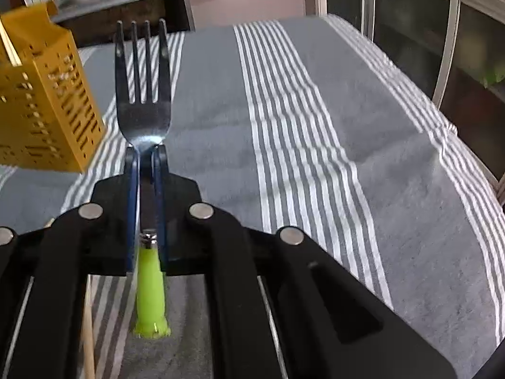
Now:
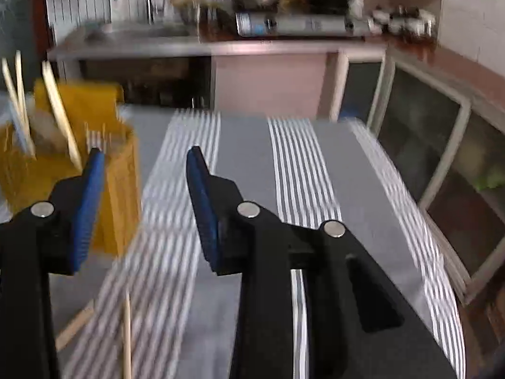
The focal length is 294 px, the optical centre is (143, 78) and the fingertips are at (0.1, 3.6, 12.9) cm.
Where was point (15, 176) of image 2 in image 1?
out of view
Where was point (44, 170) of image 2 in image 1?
out of view
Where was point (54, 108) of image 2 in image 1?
[2, 39]
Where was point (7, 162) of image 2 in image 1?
out of view
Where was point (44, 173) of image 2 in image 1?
out of view
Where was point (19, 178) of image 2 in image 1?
out of view
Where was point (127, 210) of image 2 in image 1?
[78, 116]
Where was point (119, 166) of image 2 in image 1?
[48, 56]
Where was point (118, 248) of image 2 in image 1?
[80, 164]
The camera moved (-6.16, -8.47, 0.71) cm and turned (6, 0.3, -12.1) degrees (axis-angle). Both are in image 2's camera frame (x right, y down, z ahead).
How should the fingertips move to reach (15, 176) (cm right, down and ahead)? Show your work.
Match in image 1: out of view, so can't triangulate
Estimated depth ≈ 27.4 cm
Right of the camera ≈ -13.3 cm
Down from the camera ≈ 10.2 cm
Offset = (right, down, depth) - fingertips = (-13.3, 10.2, 27.4) - (0.1, 3.6, 12.9) = (-13.4, 6.6, 14.5) cm
Between the fingers? no
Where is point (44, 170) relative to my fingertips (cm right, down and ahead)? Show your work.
Match in image 1: out of view, so can't triangulate
Estimated depth ≈ 25.2 cm
Right of the camera ≈ -9.2 cm
Down from the camera ≈ 8.5 cm
Offset = (right, down, depth) - fingertips = (-9.2, 8.5, 25.2) - (0.1, 3.6, 12.9) = (-9.3, 4.9, 12.3) cm
Between the fingers? no
